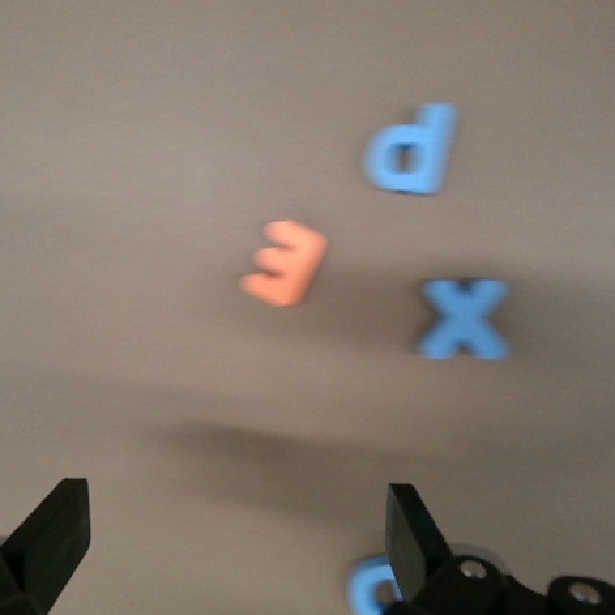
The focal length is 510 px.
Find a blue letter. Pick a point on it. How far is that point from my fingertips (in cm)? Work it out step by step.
Where the fingertips would meet: at (238, 506), depth: about 16.4 cm
Blue letter: at (427, 139), depth: about 19.0 cm
Ahead = object depth - fingertip depth = 19.0 - 16.4 = 2.6 cm
Right of the fingertips: about 7.0 cm
Down from the fingertips: about -12.9 cm
Straight-line distance = sqrt(ahead^2 + right^2 + down^2) = sqrt(2.6^2 + 7.0^2 + (-12.9)^2) = 14.9 cm
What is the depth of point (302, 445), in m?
0.221
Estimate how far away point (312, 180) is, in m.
0.204
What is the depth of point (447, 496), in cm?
21.6
